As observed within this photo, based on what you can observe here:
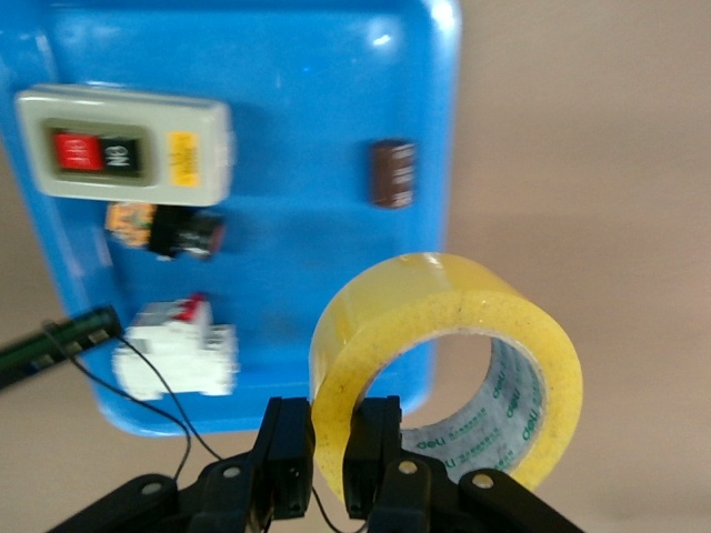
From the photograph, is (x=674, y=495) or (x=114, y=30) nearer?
(x=114, y=30)

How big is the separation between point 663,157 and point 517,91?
131mm

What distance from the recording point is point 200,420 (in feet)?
1.16

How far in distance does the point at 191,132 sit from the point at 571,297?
0.32 meters

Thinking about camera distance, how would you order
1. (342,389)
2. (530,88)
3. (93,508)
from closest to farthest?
(93,508) → (342,389) → (530,88)

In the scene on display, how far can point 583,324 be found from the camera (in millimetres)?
385

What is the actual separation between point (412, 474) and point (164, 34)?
0.28 metres

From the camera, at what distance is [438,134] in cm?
27.2

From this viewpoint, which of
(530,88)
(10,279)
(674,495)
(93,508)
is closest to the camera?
(93,508)

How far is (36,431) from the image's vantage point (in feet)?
1.25

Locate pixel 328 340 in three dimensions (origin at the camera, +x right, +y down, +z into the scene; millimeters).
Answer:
(-10, 22, 140)

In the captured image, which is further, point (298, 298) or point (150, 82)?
point (298, 298)

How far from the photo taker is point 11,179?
284mm

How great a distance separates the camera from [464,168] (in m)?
0.31

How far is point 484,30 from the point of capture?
0.887 feet

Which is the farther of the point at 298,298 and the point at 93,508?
the point at 298,298

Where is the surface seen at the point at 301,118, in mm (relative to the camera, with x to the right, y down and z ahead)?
(-38, -101, 283)

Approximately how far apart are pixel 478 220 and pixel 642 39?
156 millimetres

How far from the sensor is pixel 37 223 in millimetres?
266

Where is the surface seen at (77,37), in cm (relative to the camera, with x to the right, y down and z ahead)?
(-16.5, -13.7, 25.0)

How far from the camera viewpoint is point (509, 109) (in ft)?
0.96

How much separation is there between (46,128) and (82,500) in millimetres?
383

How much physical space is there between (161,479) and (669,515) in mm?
667
